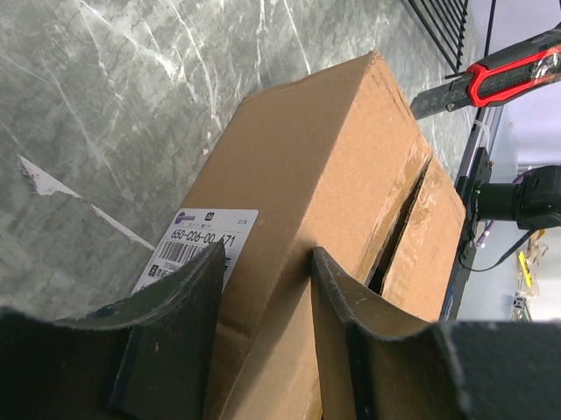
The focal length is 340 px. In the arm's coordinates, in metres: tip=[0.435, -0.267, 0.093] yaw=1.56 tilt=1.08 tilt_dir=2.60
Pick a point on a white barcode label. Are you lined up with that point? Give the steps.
White barcode label: at (195, 227)
Going straight down, the gripper lands at: (265, 252)
Offset right in the image ≈ -0.003 m
Offset up in the image ≈ 0.008 m
Image right, in the arm's axes = (cos(yaw), sin(yaw)) = (cos(1.56), sin(1.56)) = (0.011, 1.000)
Image up, in the arm's axes = (-sin(yaw), cos(yaw)) = (-1.000, 0.011)
Move = offset right × image right + offset up × image up = -0.003 × (0.011, 1.000) + 0.008 × (-1.000, 0.011) = (-0.008, -0.003) m
Goal = tip + move = (0.435, -0.267) + (-0.008, -0.003) = (0.427, -0.270) m
Length of the move = √((-0.008)² + (-0.003)²) = 0.009 m
Lined up (within 0.02 m)? 0.009 < 0.02, so yes
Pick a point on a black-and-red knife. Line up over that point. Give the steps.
Black-and-red knife: at (514, 70)
Going straight down, the gripper lands at: (265, 252)
Offset right in the image ≈ 0.148 m
Offset up in the image ≈ 0.105 m
Image right, in the arm's axes = (cos(yaw), sin(yaw)) = (cos(1.56), sin(1.56)) = (0.011, 1.000)
Image up, in the arm's axes = (-sin(yaw), cos(yaw)) = (-1.000, 0.011)
Move = offset right × image right + offset up × image up = 0.148 × (0.011, 1.000) + 0.105 × (-1.000, 0.011) = (-0.103, 0.149) m
Goal = tip + move = (0.435, -0.267) + (-0.103, 0.149) = (0.332, -0.118) m
Length of the move = √((-0.103)² + 0.149²) = 0.181 m
Lined up already (within 0.02 m)? 0.181 ≥ 0.02, so no
